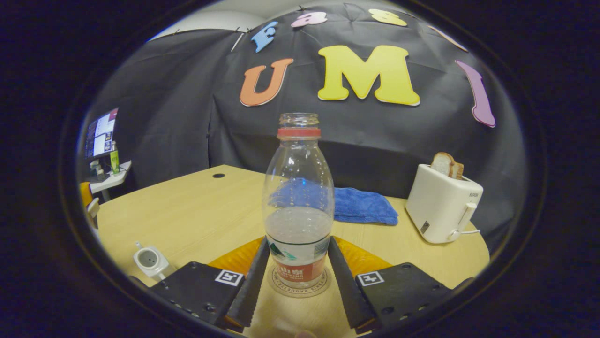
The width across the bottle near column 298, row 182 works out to 5.1 cm.
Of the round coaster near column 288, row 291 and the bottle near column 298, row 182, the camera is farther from the round coaster.
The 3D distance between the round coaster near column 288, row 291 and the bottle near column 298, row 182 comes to 15.3 cm.
